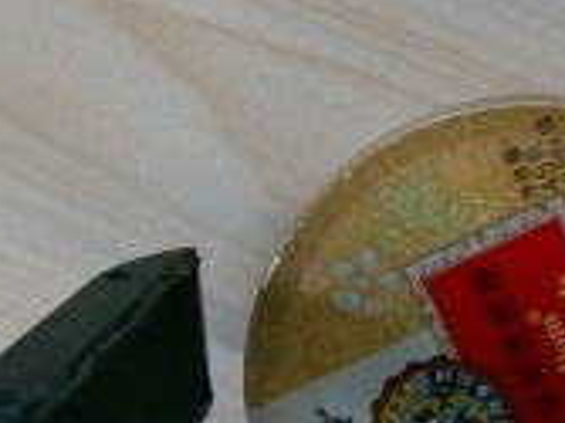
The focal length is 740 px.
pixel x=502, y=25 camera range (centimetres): 10.5
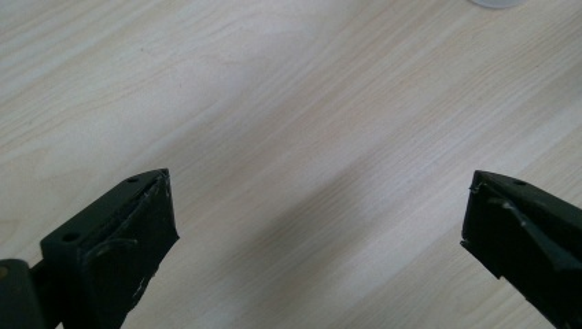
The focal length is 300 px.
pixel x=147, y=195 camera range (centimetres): 7.7
